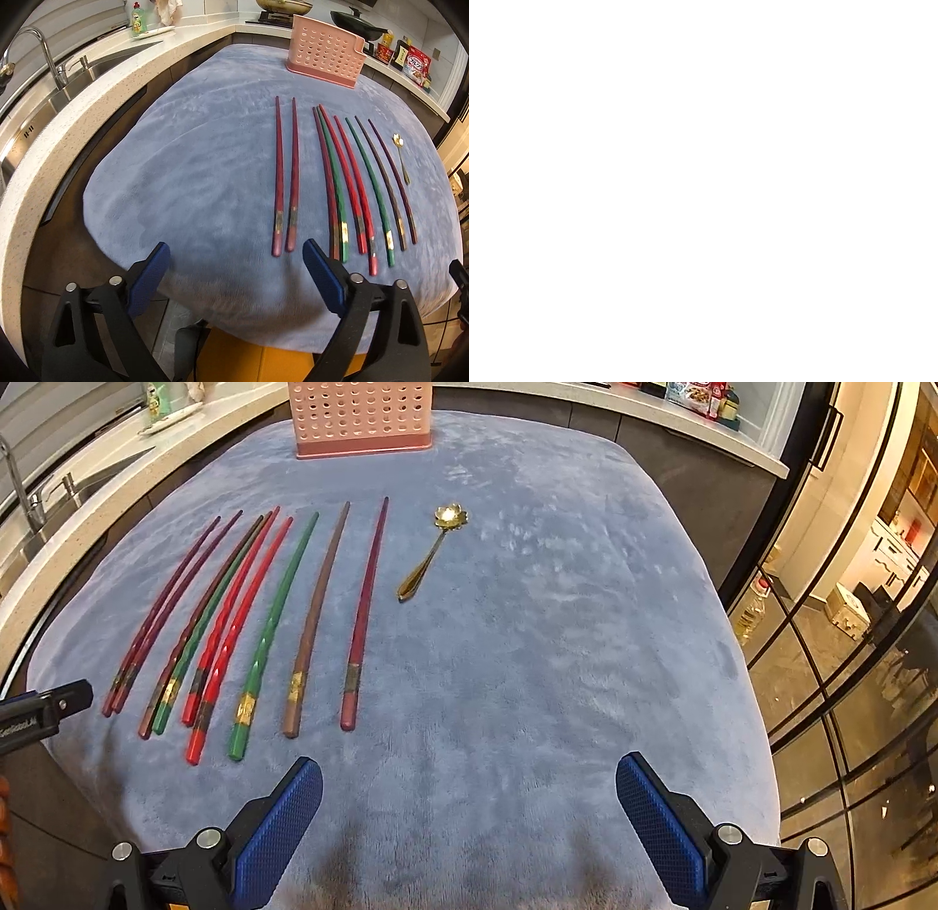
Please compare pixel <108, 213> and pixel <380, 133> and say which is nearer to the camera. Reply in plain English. Pixel <108, 213> sits closer.
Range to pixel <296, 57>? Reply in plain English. Depth: 12.0 inches.
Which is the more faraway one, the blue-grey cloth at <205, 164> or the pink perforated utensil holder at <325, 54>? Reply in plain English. That would be the pink perforated utensil holder.
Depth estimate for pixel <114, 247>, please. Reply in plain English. I'd say 5.6 inches.
